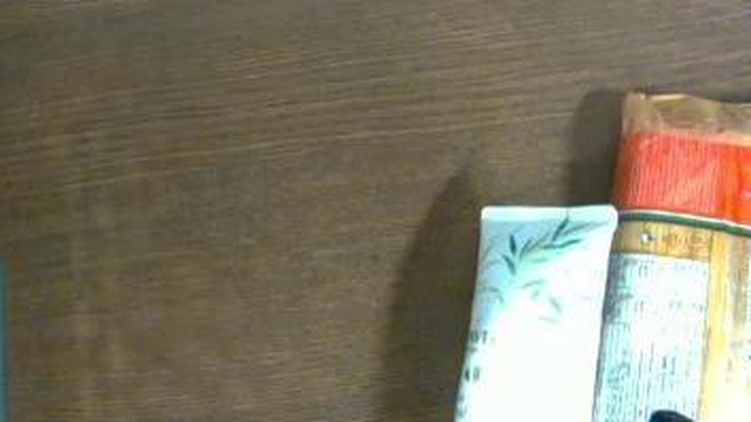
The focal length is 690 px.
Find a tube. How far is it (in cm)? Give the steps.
Location: (525, 399)
Edges: (460, 390), (591, 405)
Size in pixels = √((591 − 460)² + (405 − 390)²) = 132 px
True size ≈ 5.6 cm
Distance from the camera = focal length × true size / size in pixels = 690 × 5.6 / 132 = 29.3 cm
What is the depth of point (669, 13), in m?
0.370
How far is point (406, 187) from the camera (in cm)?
36.6
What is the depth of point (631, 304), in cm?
30.7
